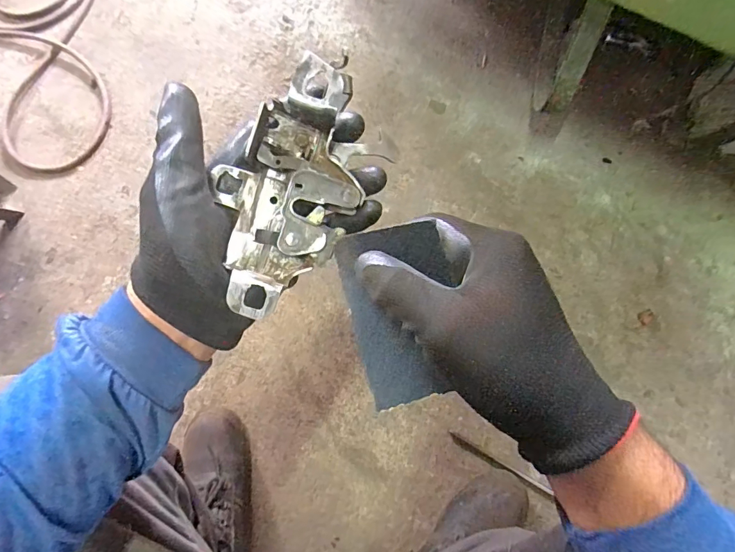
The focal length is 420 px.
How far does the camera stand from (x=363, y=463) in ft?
2.378

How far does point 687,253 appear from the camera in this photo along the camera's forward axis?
2.669ft

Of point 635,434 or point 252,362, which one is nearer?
point 635,434

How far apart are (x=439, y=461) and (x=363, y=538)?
6.85 inches

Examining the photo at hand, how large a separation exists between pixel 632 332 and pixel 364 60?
0.808 meters

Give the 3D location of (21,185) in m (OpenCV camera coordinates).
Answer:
(-0.745, -0.194, 0.906)

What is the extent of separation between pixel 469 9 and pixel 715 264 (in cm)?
77.6

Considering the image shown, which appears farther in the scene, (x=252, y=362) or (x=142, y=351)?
(x=252, y=362)

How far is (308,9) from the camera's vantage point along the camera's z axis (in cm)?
103.9

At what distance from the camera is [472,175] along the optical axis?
2.886 feet

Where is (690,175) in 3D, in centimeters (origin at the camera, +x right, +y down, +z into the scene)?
(65.9, -20.5, 86.0)

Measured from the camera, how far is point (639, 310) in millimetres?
781

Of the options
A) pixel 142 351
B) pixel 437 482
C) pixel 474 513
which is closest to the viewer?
pixel 142 351

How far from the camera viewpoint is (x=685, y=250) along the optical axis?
0.816 meters

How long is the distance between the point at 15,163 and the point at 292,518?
0.945m

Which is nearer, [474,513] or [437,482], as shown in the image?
[474,513]

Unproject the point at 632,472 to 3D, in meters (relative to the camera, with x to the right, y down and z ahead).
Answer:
(0.115, 0.085, 0.183)

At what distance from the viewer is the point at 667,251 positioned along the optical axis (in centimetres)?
81.4

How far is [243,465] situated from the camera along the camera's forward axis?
2.250 ft

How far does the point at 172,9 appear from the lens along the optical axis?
3.424ft

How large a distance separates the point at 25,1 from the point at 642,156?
1.527 metres

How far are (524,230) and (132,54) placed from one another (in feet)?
3.262

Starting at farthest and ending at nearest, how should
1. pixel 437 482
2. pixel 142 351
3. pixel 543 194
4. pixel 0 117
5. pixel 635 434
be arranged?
pixel 0 117 → pixel 543 194 → pixel 437 482 → pixel 142 351 → pixel 635 434
